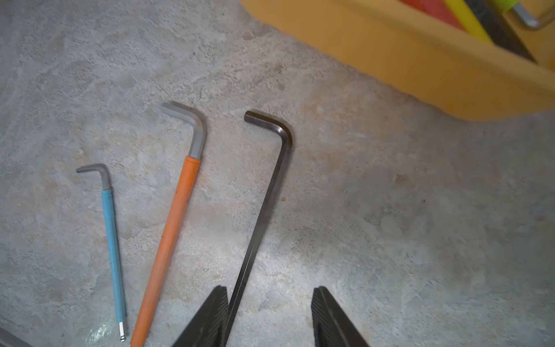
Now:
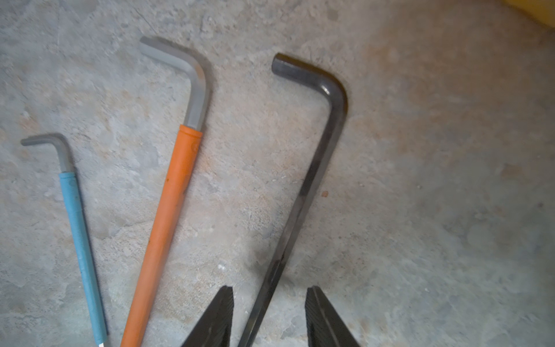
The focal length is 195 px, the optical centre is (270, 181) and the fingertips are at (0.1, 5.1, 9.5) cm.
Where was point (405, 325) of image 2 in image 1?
[347, 294]
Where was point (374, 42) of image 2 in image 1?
[307, 102]
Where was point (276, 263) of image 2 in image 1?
[252, 250]
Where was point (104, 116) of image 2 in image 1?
[134, 151]
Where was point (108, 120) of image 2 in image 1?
[137, 154]
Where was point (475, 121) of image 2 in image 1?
[374, 148]
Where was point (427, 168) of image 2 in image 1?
[348, 179]
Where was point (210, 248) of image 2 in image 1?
[205, 241]
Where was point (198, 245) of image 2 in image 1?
[196, 239]
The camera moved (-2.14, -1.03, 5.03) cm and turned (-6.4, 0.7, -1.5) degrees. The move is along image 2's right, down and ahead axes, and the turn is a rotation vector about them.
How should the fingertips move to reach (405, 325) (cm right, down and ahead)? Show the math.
Same point in image 1: (347, 294)
Lens distortion: small
Without the rotation = (347, 294) rotated by (6.4, -0.7, 1.5) degrees = (338, 268)
Disparity in x = 338 - 405 = -67 px
Pixels from centre = 338 - 270 = 68 px
Depth = (focal length * move right - pixels from centre * move ahead) / disparity = (195 * (-2.14) - 68 * 5.03) / (-67) = (-417.3 - 342.04) / (-67) = -759.34 / (-67) = 11.3 cm
Right of the camera ≈ 7.9 cm
Down from the camera ≈ 7.8 cm
Offset = (right, down, depth) - fingertips = (7.9, 7.8, 11.3) - (0.1, 5.1, 9.5) = (7.8, 2.7, 1.8) cm
Between the fingers? no
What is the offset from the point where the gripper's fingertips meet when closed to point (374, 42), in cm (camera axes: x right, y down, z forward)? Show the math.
Same point in image 1: (307, 102)
Lens distortion: small
Without the rotation = (307, 102) rotated by (6.4, -0.7, 1.5) degrees = (309, 77)
Disparity in x = 309 - 374 = -65 px
Pixels from centre = 309 - 270 = 39 px
Depth = (focal length * move right - pixels from centre * move ahead) / disparity = (195 * (-2.14) - 39 * 5.03) / (-65) = (-417.3 - 196.17) / (-65) = -613.47 / (-65) = 9.4 cm
Right of the camera ≈ 5.1 cm
Down from the camera ≈ -6.3 cm
Offset = (right, down, depth) - fingertips = (5.1, -6.3, 9.4) - (0.1, 5.1, 9.5) = (5.0, -11.4, -0.1) cm
Between the fingers? no
